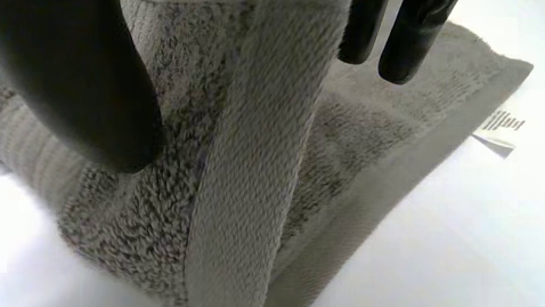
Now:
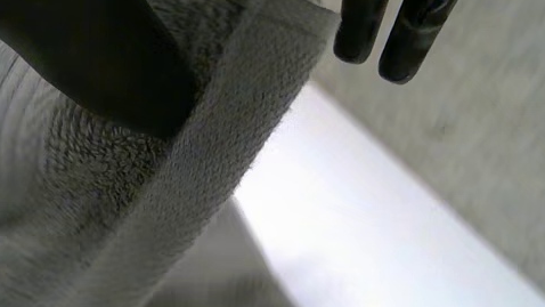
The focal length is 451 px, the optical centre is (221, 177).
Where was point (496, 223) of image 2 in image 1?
out of view
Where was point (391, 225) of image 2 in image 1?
[527, 1]
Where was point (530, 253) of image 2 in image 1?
out of view
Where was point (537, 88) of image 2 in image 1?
out of view
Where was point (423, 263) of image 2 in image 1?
out of view
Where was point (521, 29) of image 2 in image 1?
out of view
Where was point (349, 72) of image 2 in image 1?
out of view
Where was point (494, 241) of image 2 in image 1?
out of view
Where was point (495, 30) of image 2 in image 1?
out of view
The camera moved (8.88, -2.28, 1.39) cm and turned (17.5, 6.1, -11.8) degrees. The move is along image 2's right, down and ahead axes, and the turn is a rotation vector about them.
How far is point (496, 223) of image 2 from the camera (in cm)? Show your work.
Match in image 1: out of view, so can't triangulate
Depth by eye ≈ 57.6 cm
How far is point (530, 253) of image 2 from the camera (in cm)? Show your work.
Match in image 1: out of view, so can't triangulate
Depth by eye ≈ 55.5 cm
